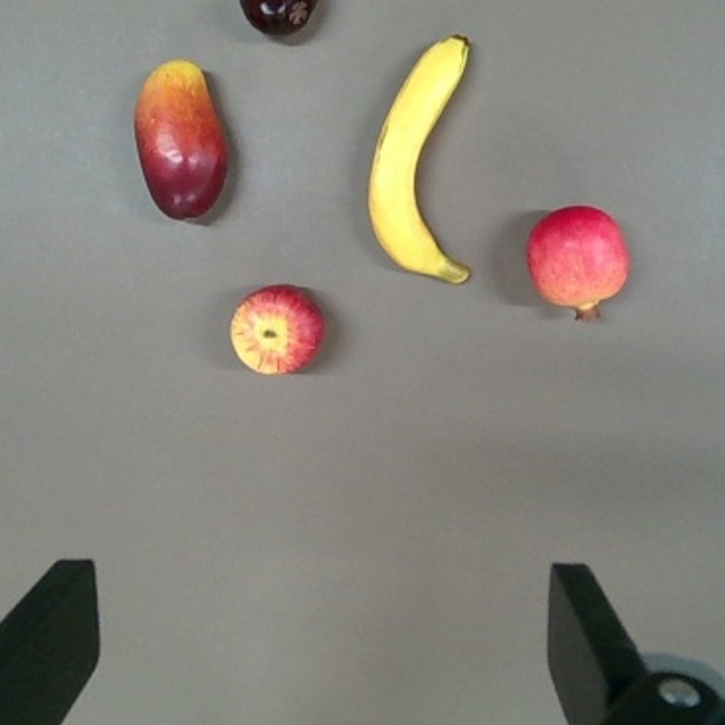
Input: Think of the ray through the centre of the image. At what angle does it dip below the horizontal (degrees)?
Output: 80
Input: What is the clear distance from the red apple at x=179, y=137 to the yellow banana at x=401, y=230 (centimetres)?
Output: 11.1
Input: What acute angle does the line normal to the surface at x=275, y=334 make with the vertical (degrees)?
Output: 3
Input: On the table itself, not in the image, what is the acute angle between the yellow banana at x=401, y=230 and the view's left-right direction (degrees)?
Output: 89
